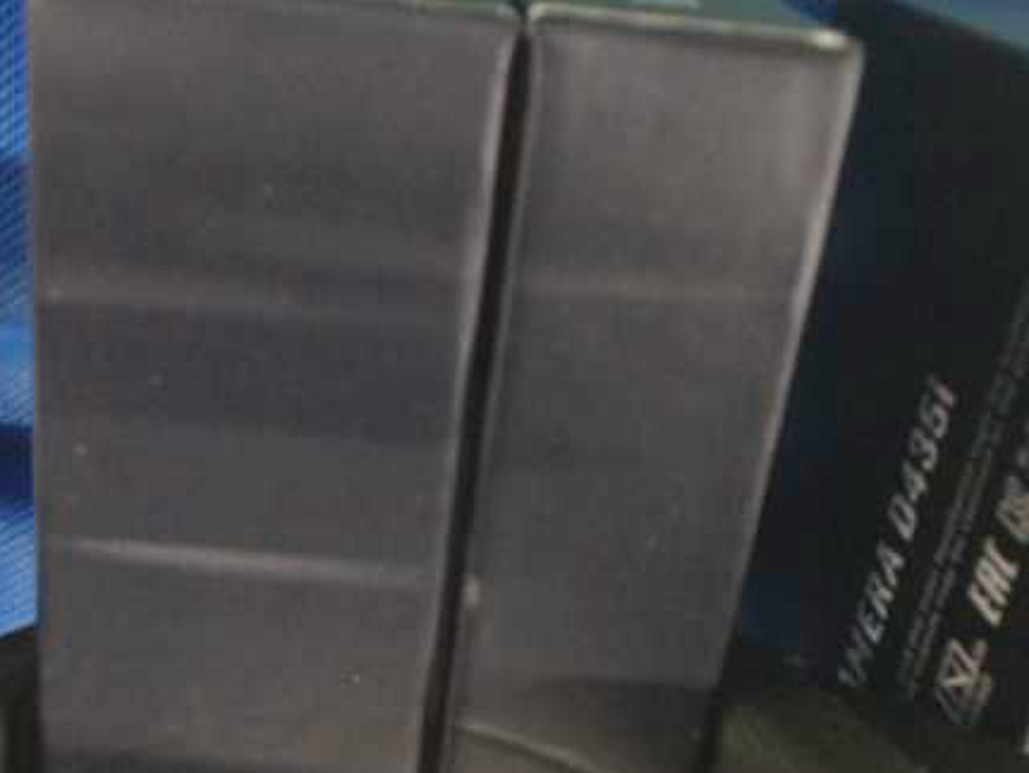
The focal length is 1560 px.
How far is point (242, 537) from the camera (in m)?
0.101
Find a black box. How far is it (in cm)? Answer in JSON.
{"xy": [264, 202], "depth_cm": 9.0}
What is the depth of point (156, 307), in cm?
9.3
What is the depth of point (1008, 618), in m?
0.115
